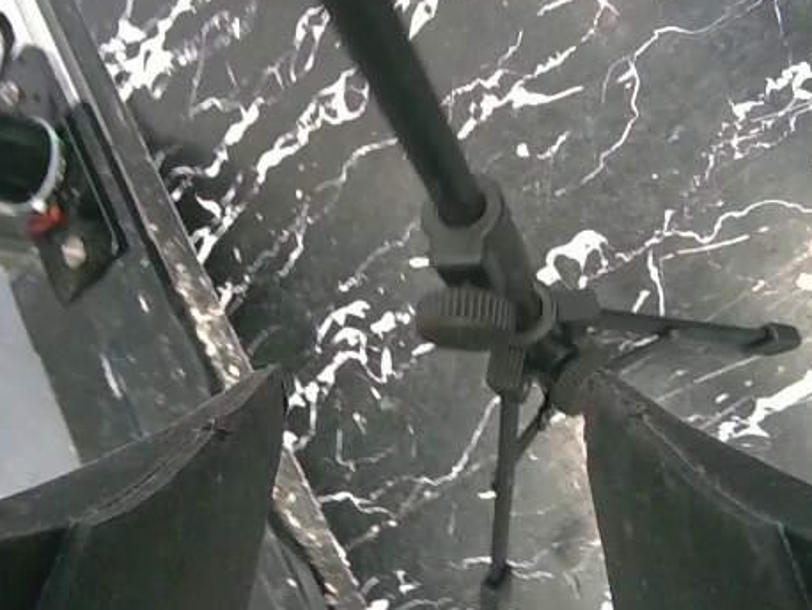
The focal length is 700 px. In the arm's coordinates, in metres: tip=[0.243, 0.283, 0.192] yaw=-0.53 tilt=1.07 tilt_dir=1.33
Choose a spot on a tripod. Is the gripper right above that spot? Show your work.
Tripod: at (534, 330)
Where the gripper would land: (541, 387)
Error right in the image ≈ 0.003 m
Error up in the image ≈ 0.016 m
Image right, in the arm's axes = (cos(yaw), sin(yaw)) = (cos(-0.53), sin(-0.53)) = (0.863, -0.506)
Image up, in the arm's axes = (-sin(yaw), cos(yaw)) = (0.506, 0.863)
Move = error right * image right + error up * image up = 0.003 * (0.863, -0.506) + 0.016 * (0.506, 0.863) = (0.011, 0.012) m
Target = tip + move = (0.243, 0.283) + (0.011, 0.012) = (0.254, 0.295) m
Distance to move = sqrt(0.011^2 + 0.012^2) = 0.016 m
Lined up (within 0.02 m)? 0.016 < 0.02, so yes
